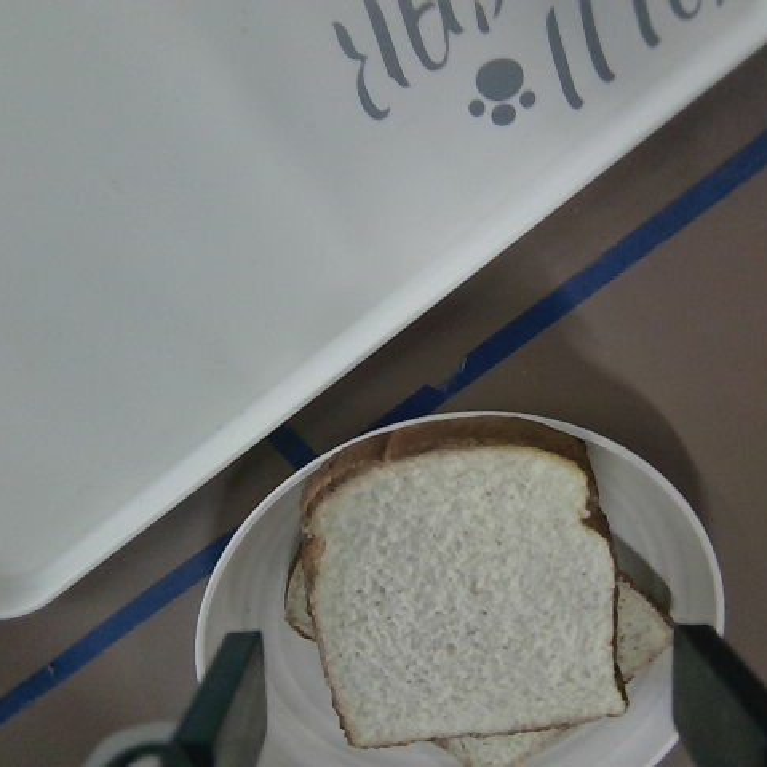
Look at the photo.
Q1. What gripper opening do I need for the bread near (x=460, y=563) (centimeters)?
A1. 10.2

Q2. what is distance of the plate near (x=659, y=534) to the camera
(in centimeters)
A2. 28.2

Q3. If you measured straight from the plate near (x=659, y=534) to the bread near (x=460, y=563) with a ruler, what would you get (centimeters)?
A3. 8.6

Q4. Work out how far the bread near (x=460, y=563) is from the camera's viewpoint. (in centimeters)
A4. 24.4

